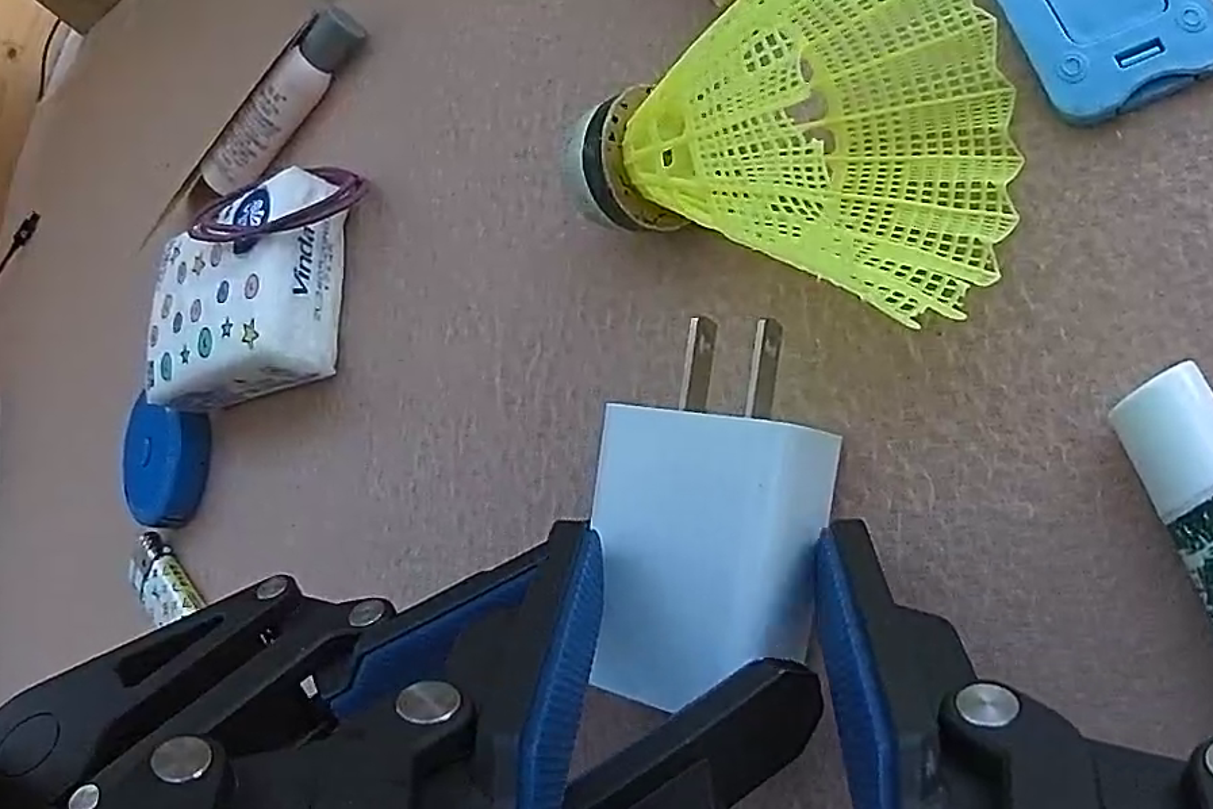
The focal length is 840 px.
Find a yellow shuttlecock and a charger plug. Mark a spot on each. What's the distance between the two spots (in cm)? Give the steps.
Yellow shuttlecock: at (885, 108), depth ~ 13.7 cm
Charger plug: at (711, 512), depth ~ 11.8 cm
Offset in the image plane ~ 7.0 cm
Depth offset = 13.7 - 11.8 = 1.9 cm
Total distance = sqrt(offset in the image plane**2 + depth offset**2) = sqrt(7.0**2 + 1.9**2) = 7.3 cm
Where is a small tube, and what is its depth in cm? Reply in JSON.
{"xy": [1192, 463], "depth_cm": 9.5}
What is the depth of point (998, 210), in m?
0.127
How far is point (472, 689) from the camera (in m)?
0.082
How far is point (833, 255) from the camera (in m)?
0.121
